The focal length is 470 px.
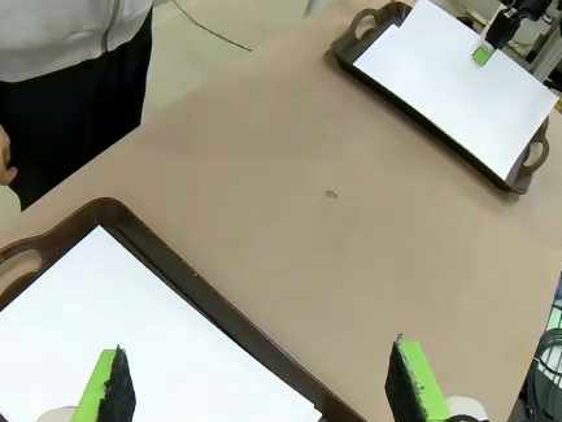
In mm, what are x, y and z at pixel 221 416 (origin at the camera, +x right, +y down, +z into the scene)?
(-55, 197, 419)

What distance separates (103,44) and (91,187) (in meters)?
0.228

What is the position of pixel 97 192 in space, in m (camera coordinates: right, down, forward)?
(-0.209, -0.021, 0.510)

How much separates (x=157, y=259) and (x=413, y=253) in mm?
317

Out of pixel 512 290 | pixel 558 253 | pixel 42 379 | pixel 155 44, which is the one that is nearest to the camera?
pixel 42 379

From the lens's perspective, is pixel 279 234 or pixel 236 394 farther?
pixel 279 234

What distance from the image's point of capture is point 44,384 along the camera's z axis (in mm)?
383

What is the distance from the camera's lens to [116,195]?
0.515m

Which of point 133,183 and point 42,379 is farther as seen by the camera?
point 133,183

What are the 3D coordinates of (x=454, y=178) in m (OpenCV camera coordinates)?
(0.264, -0.049, 0.679)

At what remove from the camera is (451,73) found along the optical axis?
74.9 cm

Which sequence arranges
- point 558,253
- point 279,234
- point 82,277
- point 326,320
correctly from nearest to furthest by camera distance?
point 82,277
point 326,320
point 279,234
point 558,253

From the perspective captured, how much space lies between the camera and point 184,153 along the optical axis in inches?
22.42

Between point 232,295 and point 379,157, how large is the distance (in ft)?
0.988

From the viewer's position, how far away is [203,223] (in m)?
0.526

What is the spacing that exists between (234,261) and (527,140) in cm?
54.6

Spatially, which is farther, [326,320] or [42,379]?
[326,320]

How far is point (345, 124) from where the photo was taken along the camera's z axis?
67.2 centimetres

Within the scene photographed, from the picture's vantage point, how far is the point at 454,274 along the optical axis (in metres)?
0.587

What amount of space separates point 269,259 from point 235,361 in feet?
0.413

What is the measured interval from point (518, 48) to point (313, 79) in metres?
2.769

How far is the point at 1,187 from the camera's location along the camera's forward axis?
137.1cm

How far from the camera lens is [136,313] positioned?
44.7 cm
